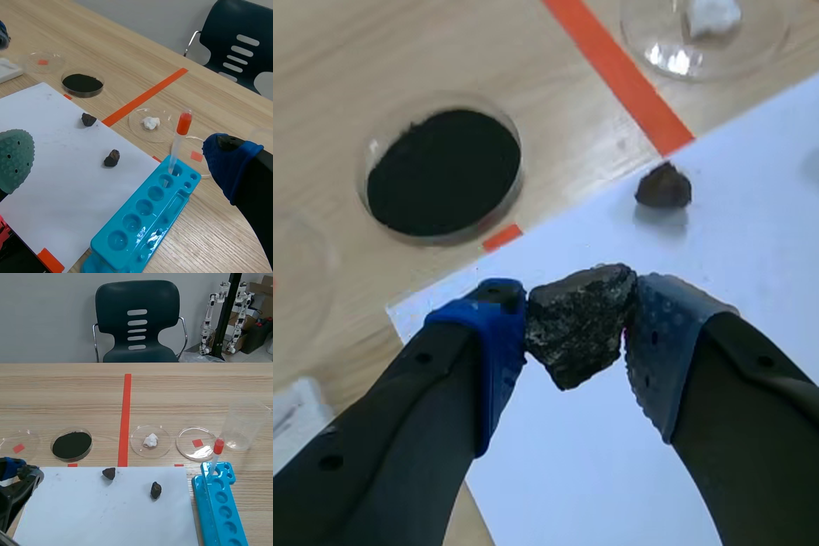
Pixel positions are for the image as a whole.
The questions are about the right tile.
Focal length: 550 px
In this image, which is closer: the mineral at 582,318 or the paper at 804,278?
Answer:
The mineral
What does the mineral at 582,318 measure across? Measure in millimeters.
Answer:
~23mm
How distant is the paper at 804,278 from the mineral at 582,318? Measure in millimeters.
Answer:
~167mm
